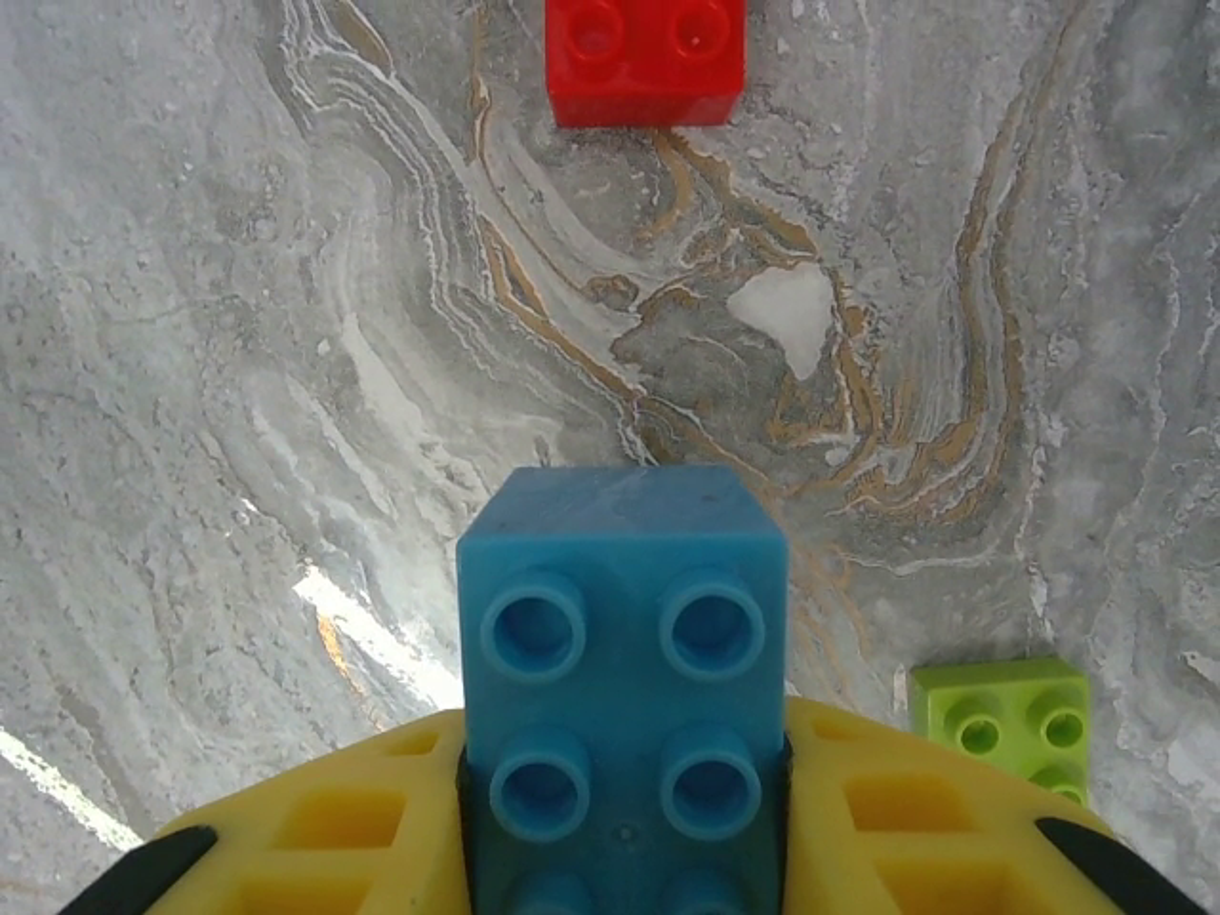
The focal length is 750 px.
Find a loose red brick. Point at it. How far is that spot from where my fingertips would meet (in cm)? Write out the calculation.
Where the fingertips would meet: at (620, 740), depth: about 9.3 cm
Loose red brick: at (645, 60), depth: about 11.7 cm
Ahead = object depth - fingertip depth = 11.7 - 9.3 = 2.4 cm
Right of the fingertips: about 0.4 cm
Down from the fingertips: about -9.8 cm
Distance = sqrt(ahead^2 + right^2 + down^2) = sqrt(2.4^2 + 0.4^2 + (-9.8)^2) = 10.1 cm
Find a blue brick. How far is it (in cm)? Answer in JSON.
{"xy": [626, 649], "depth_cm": 7.1}
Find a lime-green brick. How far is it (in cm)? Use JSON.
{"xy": [999, 725], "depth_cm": 14.0}
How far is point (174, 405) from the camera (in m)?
0.145
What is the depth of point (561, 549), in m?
0.070
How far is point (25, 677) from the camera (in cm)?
15.5
